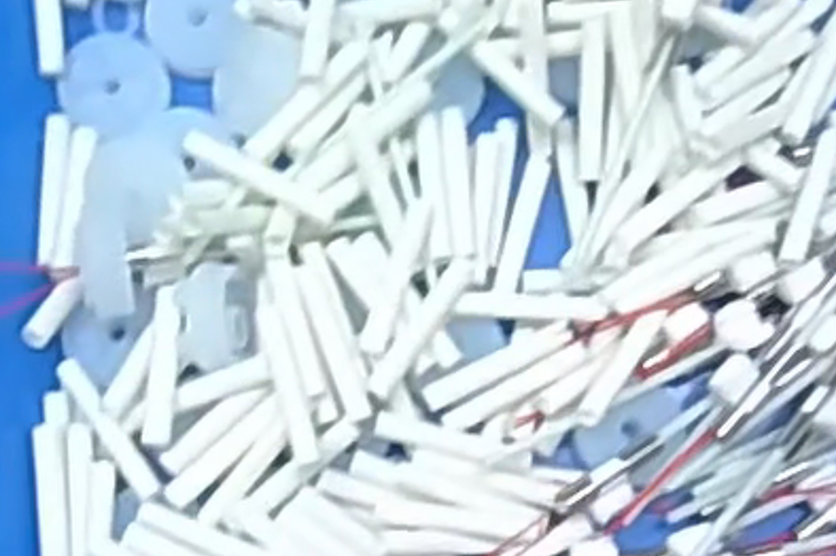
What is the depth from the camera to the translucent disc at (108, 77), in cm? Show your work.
Opposite edges: (58, 84), (170, 84)
Real size parallel to the image plane ≈ 2.2 cm
Size in pixels = 170 − 58 = 112 px
Focal length ≈ 1280 px
Depth = focal length × real size ÷ size in pixels = 1280 × 2.2 ÷ 112 = 25.1 cm
